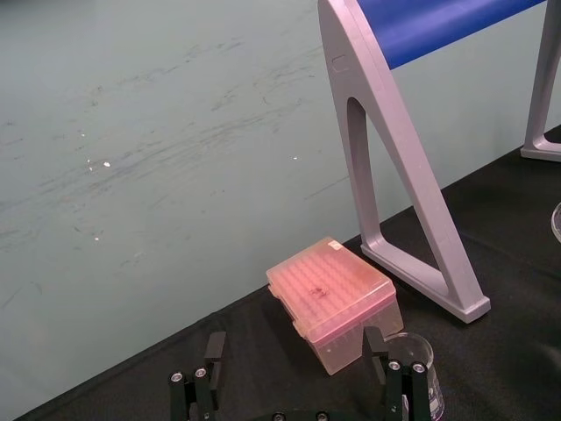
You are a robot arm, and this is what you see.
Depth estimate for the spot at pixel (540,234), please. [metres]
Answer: Approximately 0.317 metres.
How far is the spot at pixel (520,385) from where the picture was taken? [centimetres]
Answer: Approximately 21.5 centimetres.
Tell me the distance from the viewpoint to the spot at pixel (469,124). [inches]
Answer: Approximately 31.9 inches.
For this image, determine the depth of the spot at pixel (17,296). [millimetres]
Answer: Approximately 638 millimetres.
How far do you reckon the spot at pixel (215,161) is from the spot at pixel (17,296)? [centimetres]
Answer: Approximately 44.4 centimetres.
